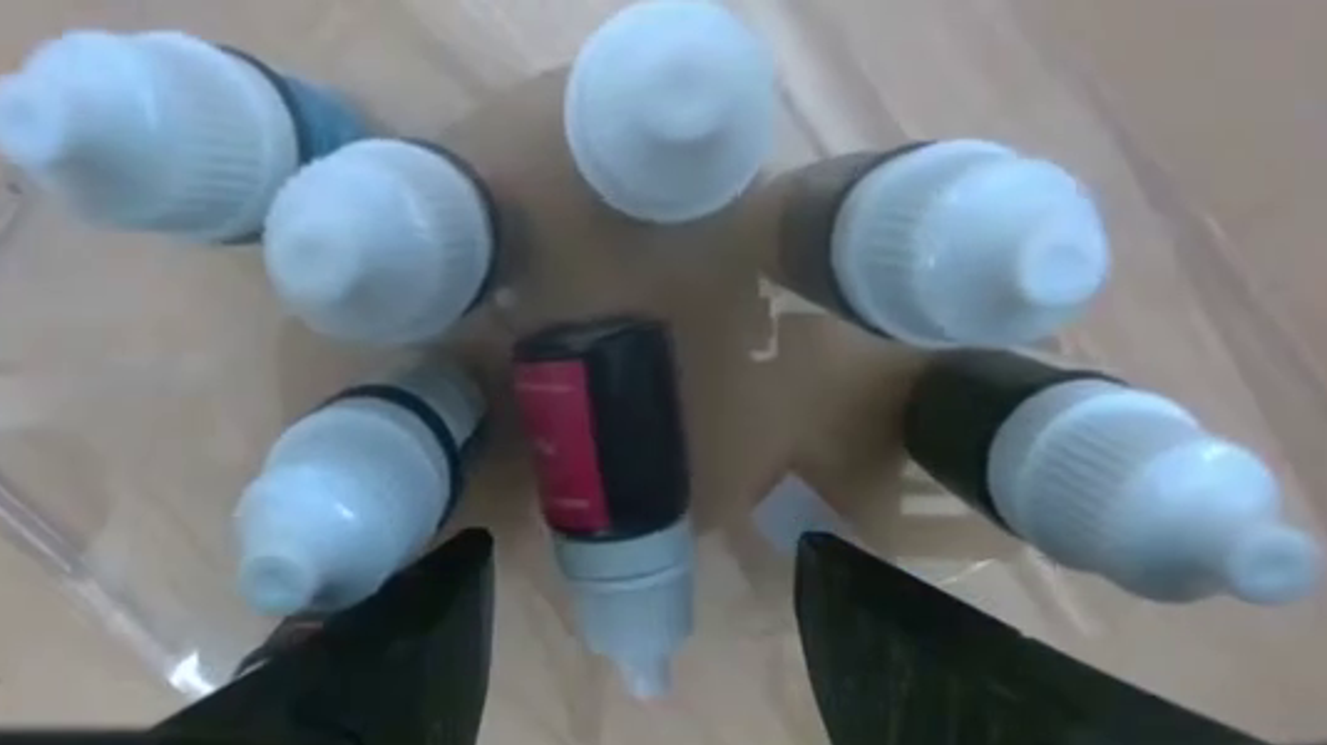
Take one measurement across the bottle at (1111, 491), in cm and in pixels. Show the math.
True size: about 1.7 cm
Edge pixels: (1081, 568), (1151, 393)
Size in the image = sqrt((1151 - 1081)^2 + (568 - 393)^2) = 188 px
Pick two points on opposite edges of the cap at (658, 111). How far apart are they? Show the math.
True size: about 1.6 cm
Edge pixels: (565, 111), (774, 111)
Size in the image = 774 - 565 = 209 px
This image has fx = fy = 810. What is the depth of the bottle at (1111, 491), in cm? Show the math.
Depth = focal length * true size / size in the image = 810 * 1.7 / 188 = 7.3 cm
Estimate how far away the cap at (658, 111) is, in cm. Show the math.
Depth = focal length * true size / size in the image = 810 * 1.6 / 209 = 6.2 cm
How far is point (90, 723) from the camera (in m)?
0.131
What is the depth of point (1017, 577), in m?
0.117
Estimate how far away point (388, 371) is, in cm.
11.1
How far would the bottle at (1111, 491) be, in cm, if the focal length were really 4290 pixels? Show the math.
Depth = focal length * true size / size in the image = 4290 * 1.7 / 188 = 38.8 cm
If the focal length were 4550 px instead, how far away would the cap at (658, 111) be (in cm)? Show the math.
Depth = focal length * true size / size in the image = 4550 * 1.6 / 209 = 34.8 cm
